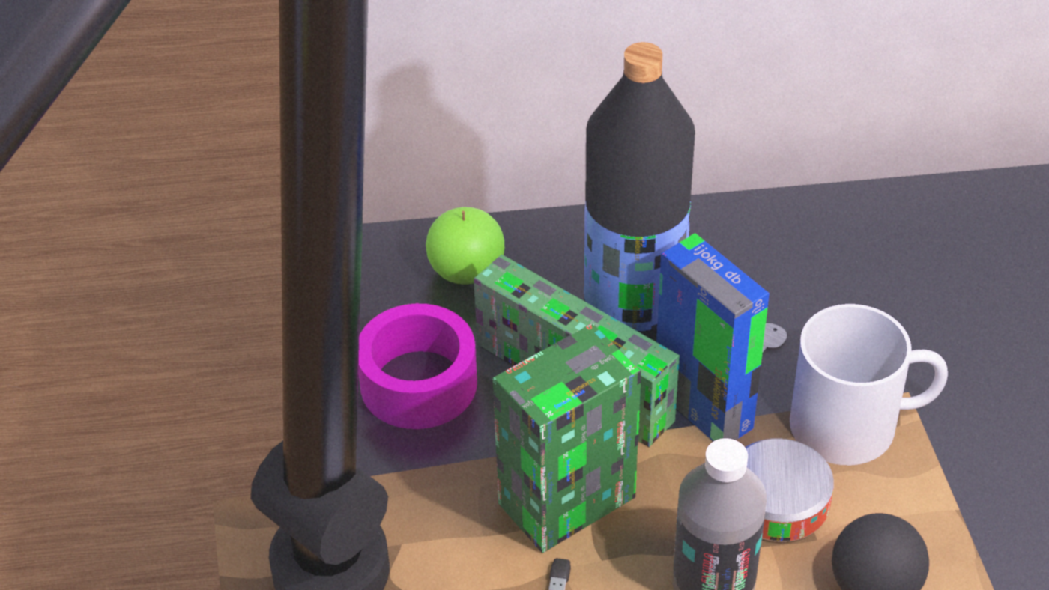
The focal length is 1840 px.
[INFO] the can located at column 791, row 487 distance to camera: 148 cm
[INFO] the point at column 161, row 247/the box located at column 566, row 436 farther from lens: the point at column 161, row 247
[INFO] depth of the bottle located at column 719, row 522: 135 cm
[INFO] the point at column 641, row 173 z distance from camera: 146 cm
